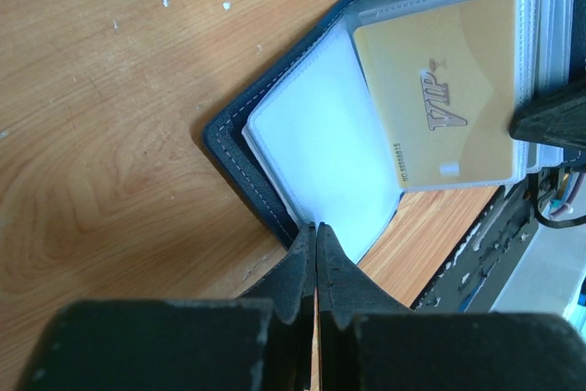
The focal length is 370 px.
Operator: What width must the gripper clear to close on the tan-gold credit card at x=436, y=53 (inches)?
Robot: approximately 2.1 inches
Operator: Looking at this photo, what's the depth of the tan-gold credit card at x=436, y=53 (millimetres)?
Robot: approximately 142 millimetres
